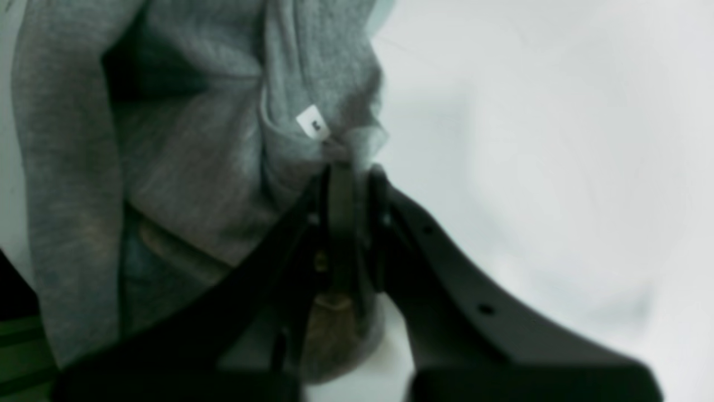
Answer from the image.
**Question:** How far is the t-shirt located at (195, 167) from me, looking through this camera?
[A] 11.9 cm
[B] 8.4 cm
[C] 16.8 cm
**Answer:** A

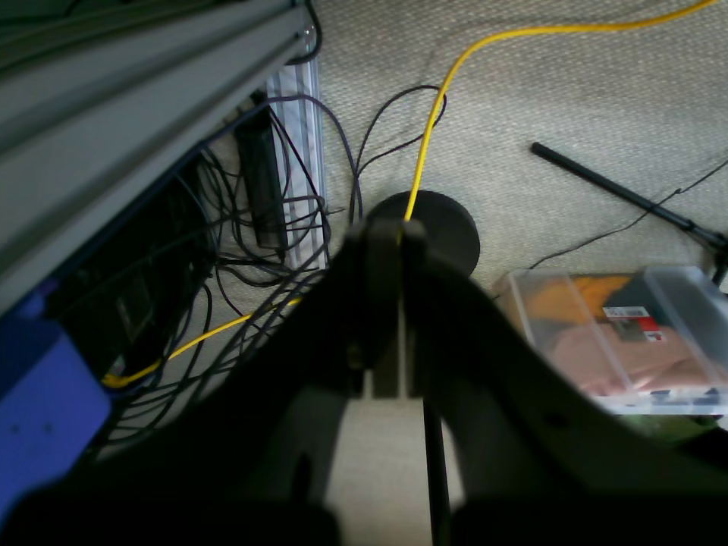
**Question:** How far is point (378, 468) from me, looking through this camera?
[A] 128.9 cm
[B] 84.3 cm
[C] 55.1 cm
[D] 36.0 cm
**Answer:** A

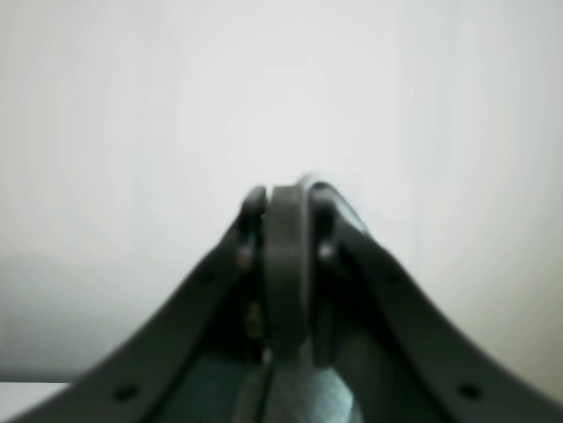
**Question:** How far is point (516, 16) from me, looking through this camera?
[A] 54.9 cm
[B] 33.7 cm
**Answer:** A

